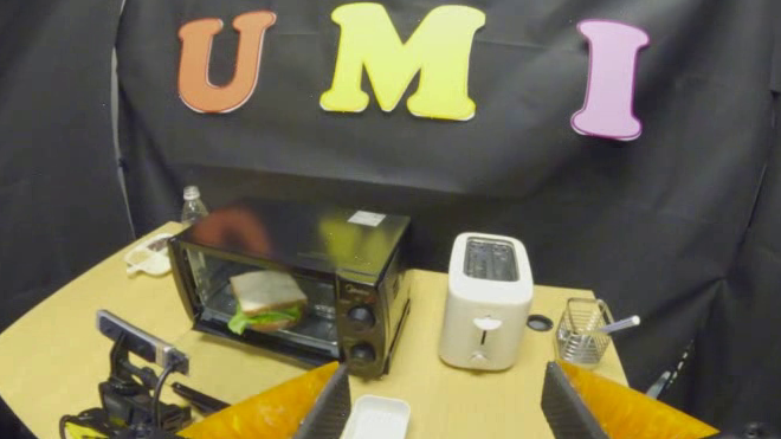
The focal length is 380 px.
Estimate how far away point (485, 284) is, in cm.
49.7
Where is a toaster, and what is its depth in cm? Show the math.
Location: (490, 292)
Opposite edges: (446, 297), (529, 307)
Span in pixels = √((529 − 446)² + (307 − 297)²) = 84 px
Actual span ≈ 11.5 cm
Depth = focal length × actual span ÷ span in pixels = 380 × 11.5 ÷ 84 = 52.0 cm
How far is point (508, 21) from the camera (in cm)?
67.3
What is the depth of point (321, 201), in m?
0.86
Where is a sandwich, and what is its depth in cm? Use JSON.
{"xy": [269, 295], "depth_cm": 54.0}
